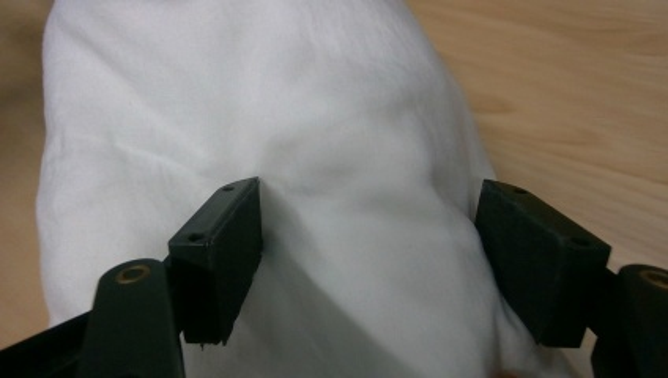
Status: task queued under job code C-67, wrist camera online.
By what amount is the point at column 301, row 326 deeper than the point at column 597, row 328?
0.9 inches.

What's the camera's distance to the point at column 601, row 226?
5.1 inches.

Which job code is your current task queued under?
The task is queued under job code C-67.

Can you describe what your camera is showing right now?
My two black gripper fingers are positioned around a bunched white cloth resting on a light wood-grain surface.

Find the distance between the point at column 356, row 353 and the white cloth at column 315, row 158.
2.1 inches.

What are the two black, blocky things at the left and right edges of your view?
Your gripper's fingers

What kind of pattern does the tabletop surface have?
It has a light brown wood-grain pattern.

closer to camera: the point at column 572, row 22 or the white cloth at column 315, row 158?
The white cloth at column 315, row 158.

